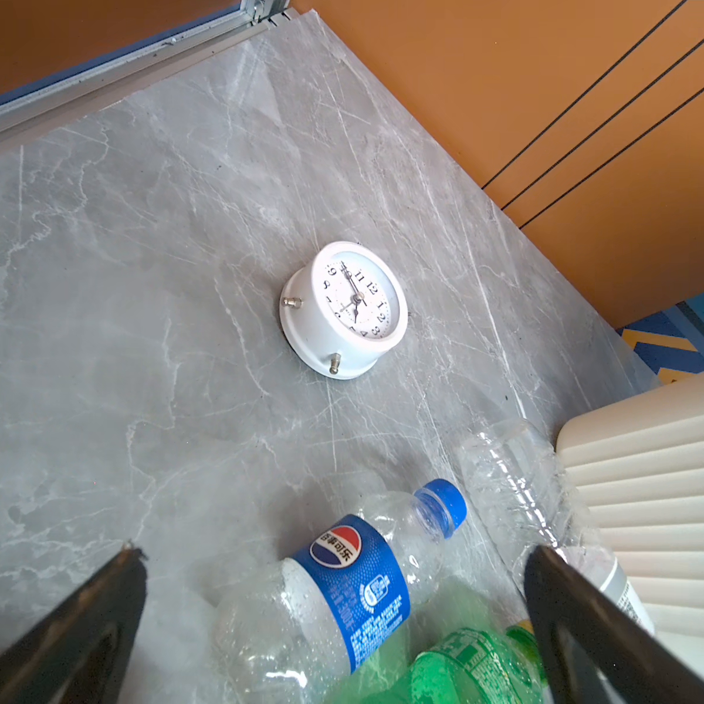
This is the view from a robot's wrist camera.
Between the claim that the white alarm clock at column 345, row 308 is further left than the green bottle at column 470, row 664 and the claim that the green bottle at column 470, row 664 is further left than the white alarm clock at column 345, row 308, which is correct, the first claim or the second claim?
the first claim

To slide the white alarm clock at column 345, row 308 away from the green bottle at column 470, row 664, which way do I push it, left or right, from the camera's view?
left

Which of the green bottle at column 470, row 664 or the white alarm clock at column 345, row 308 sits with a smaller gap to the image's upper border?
the white alarm clock

